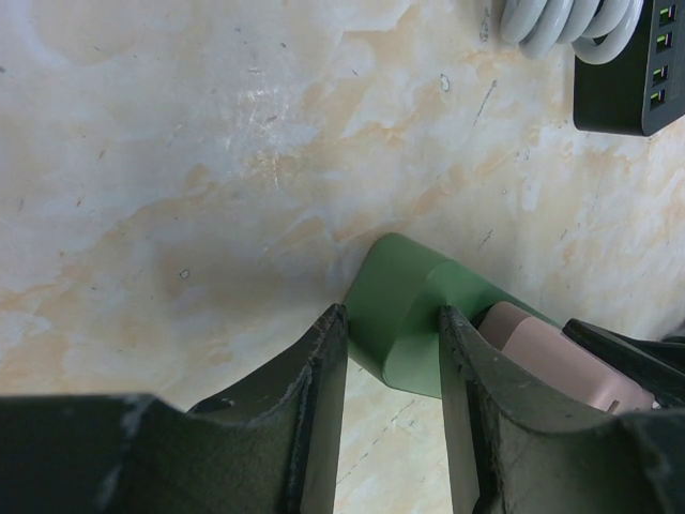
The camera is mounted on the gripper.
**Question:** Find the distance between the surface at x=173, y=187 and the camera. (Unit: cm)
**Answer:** 11.9cm

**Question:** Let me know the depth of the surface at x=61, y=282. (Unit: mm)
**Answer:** 113mm

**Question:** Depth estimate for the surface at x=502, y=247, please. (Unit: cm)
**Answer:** 20.0cm

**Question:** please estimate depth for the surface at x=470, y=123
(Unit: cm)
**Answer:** 16.6cm

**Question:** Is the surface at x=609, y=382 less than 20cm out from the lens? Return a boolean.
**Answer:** True

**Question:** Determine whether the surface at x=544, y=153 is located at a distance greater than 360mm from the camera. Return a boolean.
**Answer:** False

